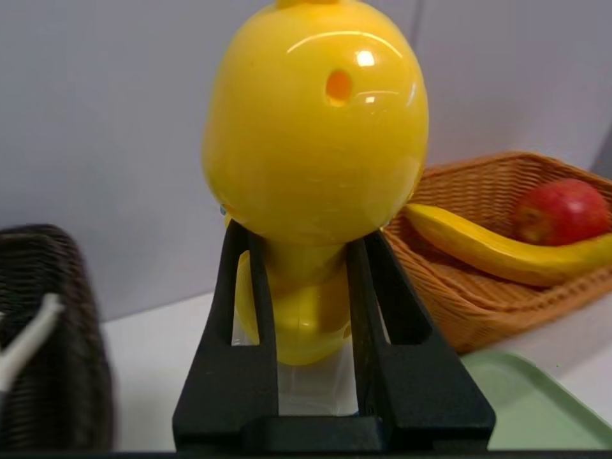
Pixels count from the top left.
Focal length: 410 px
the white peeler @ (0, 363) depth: 0.220 m
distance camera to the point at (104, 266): 0.308 m
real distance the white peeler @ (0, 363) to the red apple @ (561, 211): 0.465 m
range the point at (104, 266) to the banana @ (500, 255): 0.352 m
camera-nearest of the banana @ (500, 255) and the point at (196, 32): the point at (196, 32)
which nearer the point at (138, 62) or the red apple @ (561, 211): the point at (138, 62)
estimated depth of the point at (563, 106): 0.535 m
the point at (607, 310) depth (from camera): 0.409 m
